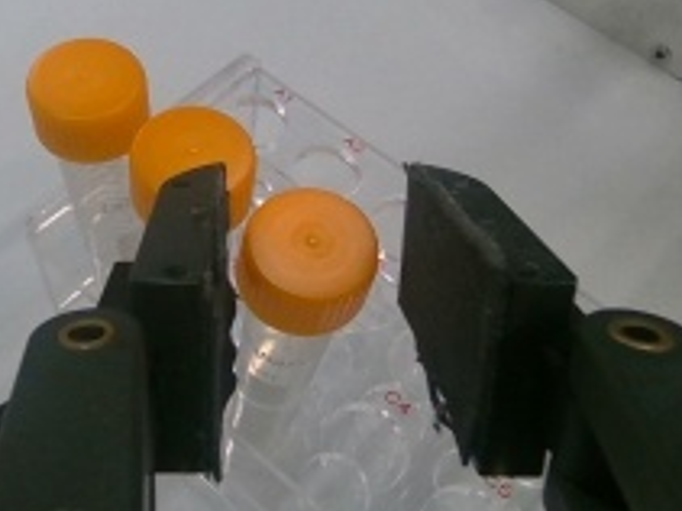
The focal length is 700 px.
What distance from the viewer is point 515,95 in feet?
0.994

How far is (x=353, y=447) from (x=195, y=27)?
0.189 meters

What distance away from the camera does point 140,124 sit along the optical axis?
118 millimetres

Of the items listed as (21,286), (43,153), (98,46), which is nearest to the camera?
(98,46)

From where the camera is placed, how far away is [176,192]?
0.295 ft

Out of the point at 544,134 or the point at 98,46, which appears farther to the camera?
the point at 544,134

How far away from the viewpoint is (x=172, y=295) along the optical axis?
73 mm

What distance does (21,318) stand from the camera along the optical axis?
215 mm

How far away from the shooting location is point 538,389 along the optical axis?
0.272 ft

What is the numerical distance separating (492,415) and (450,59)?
0.815 feet

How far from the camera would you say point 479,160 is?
28.1 centimetres

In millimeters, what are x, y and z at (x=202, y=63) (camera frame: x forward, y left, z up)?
(284, 58, 80)

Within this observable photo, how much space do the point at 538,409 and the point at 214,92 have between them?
0.129 m

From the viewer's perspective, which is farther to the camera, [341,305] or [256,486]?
[256,486]

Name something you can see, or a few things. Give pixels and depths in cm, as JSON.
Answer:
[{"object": "orange-capped tube", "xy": [305, 263], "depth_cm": 10.4}]

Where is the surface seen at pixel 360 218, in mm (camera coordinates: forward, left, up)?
(109, -3, 6)

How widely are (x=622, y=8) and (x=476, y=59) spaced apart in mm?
68

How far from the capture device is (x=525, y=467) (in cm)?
8.7
